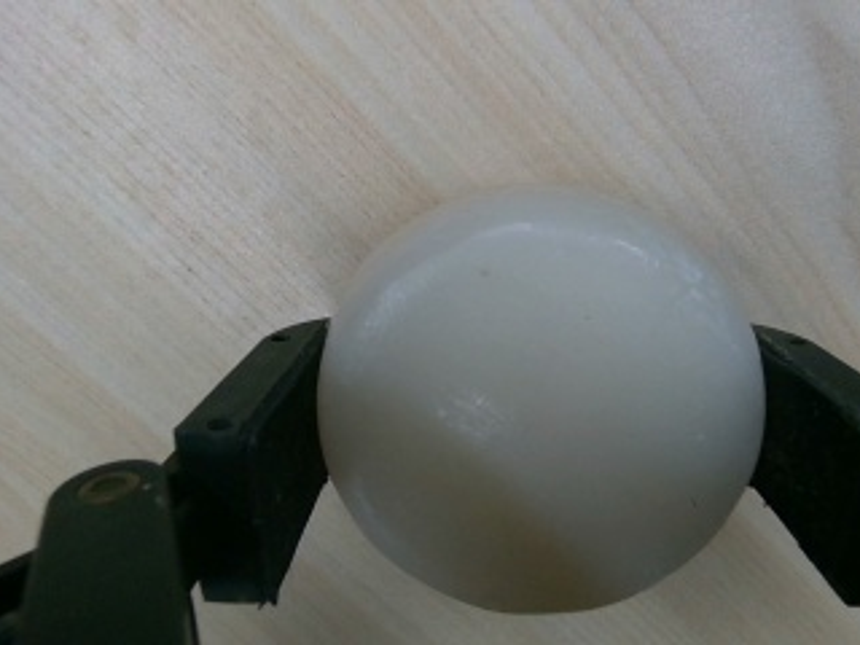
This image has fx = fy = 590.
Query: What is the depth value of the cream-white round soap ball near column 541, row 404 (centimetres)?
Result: approx. 7.6 cm
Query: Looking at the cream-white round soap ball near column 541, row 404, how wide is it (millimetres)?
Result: approx. 61 mm
